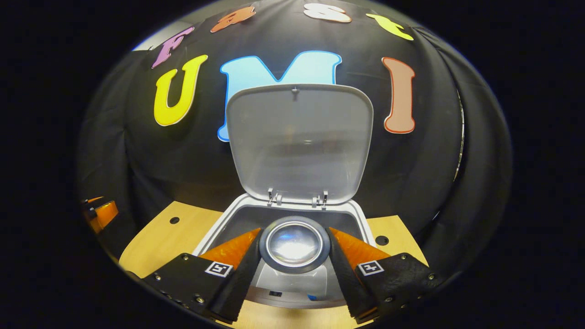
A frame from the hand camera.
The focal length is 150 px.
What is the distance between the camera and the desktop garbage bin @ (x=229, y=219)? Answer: About 19.0 cm
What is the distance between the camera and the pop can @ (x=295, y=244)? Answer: About 10.9 cm
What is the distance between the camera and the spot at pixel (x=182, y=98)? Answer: About 33.3 cm
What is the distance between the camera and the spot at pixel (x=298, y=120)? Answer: About 16.6 cm
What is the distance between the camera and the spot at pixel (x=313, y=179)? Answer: About 20.8 cm
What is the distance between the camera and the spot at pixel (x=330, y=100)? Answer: About 14.7 cm
